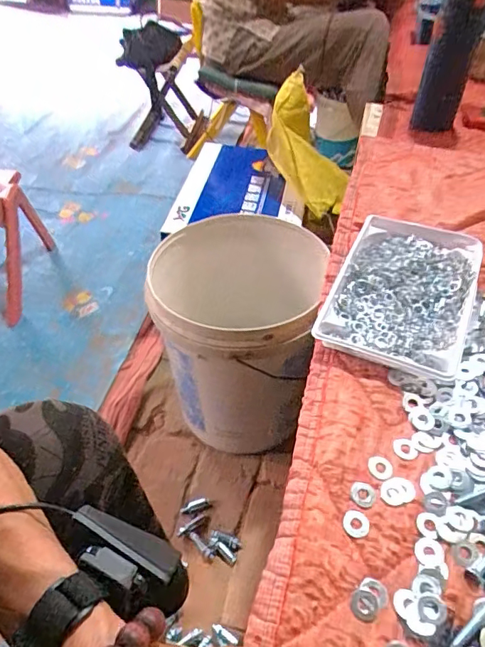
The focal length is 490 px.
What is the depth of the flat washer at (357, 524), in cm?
41.3
